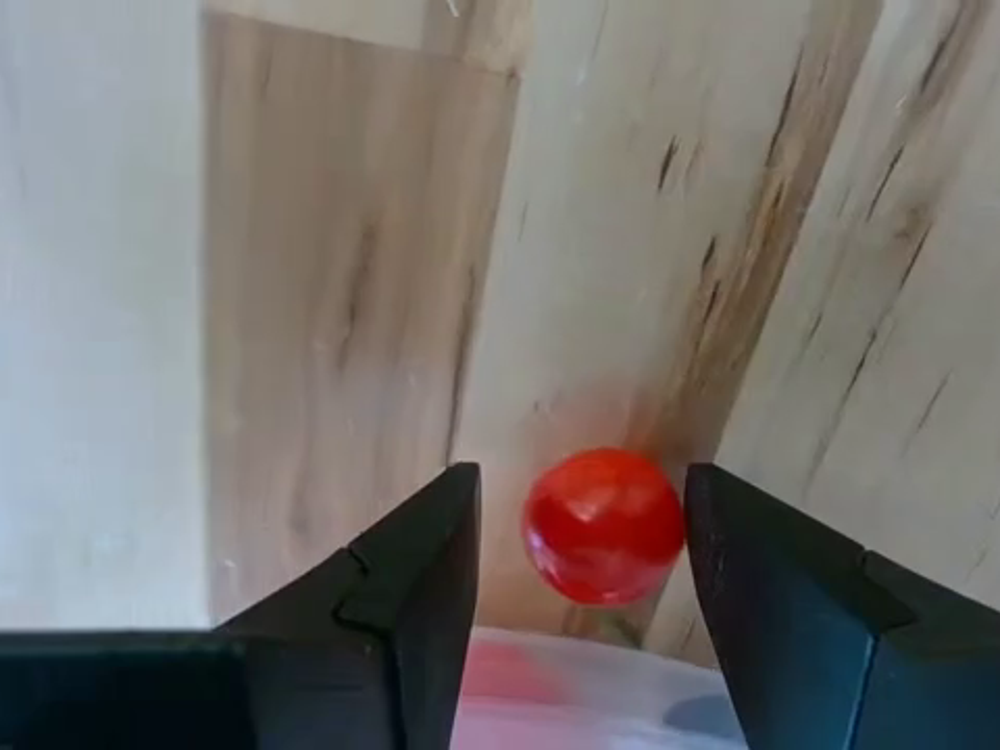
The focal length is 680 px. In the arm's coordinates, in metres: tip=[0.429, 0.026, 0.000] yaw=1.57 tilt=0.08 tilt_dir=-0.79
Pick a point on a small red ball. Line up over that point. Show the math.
Small red ball: pixel (601, 523)
Going straight down, the gripper lands at: (596, 499)
Gap right in the image ≈ 0.000 m
Gap up in the image ≈ 0.000 m
Image right, in the arm's axes = (cos(yaw), sin(yaw)) = (cos(1.57), sin(1.57)) = (0.001, 1.000)
Image up, in the arm's axes = (-sin(yaw), cos(yaw)) = (-1.000, 0.001)
Move = gap right · image right + gap up · image up = 0.000 · (0.001, 1.000) + 0.000 · (-1.000, 0.001) = (0.000, 0.000) m
Target = tip + move = (0.429, 0.026) + (0.000, 0.000) = (0.429, 0.026) m
Distance to move = √(0.000² + 0.000²) = 0.000 m
Lined up before the move (within 0.02 m)? 0.000 < 0.02, so yes
